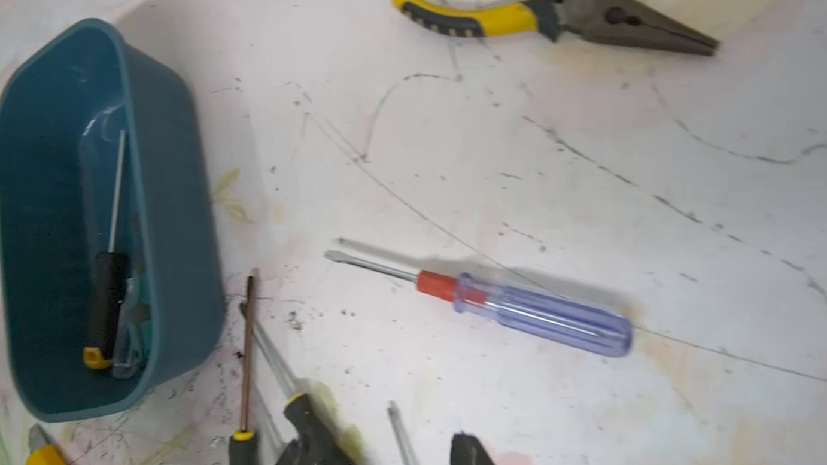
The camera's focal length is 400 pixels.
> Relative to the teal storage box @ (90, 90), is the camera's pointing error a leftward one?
no
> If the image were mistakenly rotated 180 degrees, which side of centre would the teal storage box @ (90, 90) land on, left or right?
right
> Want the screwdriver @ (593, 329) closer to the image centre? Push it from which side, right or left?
right
